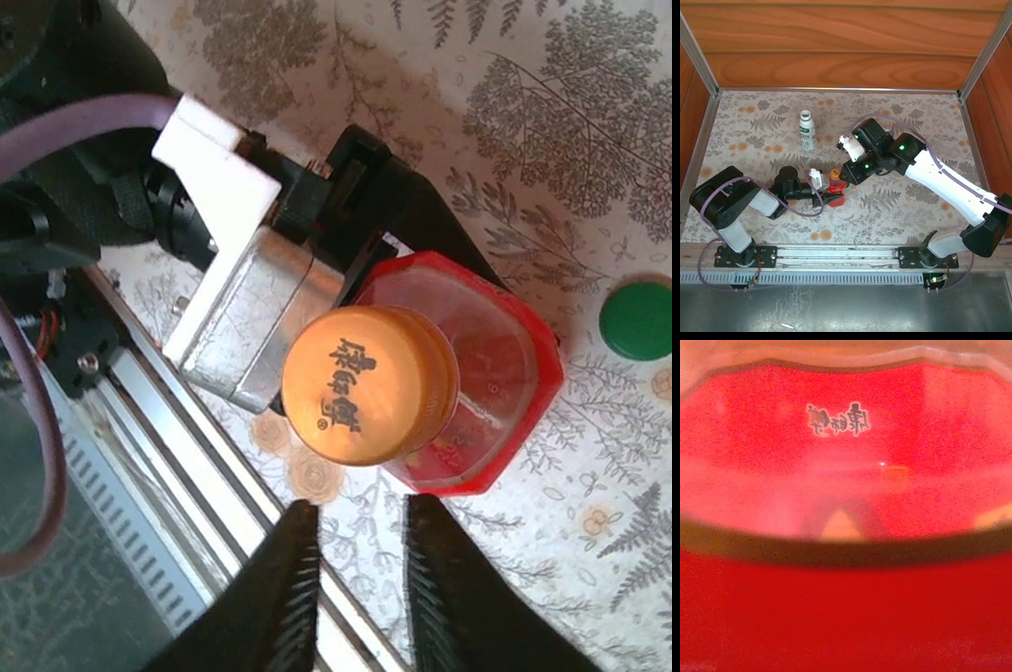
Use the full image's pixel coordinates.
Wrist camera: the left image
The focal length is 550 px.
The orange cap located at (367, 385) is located 0.025 m from the end effector's fingertips.
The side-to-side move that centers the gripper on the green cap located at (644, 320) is 0.143 m right.
